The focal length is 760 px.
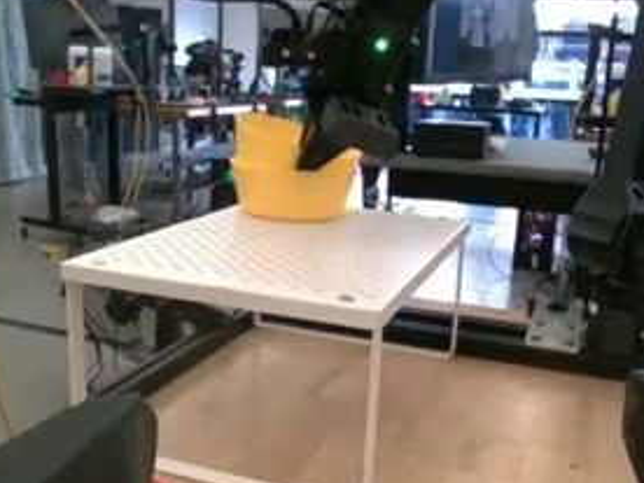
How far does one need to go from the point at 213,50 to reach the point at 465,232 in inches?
159.06

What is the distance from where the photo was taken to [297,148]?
0.628m

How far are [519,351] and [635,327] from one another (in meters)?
0.108

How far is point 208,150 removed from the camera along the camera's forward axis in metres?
4.039

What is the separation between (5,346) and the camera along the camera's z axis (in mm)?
3023

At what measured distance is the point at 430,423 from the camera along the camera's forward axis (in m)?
0.590

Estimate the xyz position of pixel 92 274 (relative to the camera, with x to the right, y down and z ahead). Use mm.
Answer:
(-146, 21, 479)

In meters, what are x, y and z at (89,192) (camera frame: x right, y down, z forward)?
(-1.350, -0.283, 4.391)

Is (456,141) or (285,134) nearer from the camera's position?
(285,134)

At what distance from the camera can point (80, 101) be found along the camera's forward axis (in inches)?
150.49

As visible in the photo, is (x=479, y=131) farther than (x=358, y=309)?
Yes

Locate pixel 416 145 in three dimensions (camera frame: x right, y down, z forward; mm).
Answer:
(146, -147, 1179)

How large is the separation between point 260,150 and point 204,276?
18.5 cm

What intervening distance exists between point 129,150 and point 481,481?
12.655 ft

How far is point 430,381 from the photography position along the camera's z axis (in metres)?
0.670

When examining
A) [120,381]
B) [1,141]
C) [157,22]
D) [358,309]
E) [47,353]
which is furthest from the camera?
[1,141]

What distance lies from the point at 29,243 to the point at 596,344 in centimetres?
438.9

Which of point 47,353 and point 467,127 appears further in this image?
point 47,353

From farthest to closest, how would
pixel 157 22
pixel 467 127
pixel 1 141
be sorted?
1. pixel 1 141
2. pixel 157 22
3. pixel 467 127

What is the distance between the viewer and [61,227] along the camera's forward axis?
14.597 ft

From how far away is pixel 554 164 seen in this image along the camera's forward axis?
3.695ft

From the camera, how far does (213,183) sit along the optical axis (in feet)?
13.598

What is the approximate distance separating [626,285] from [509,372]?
133 mm
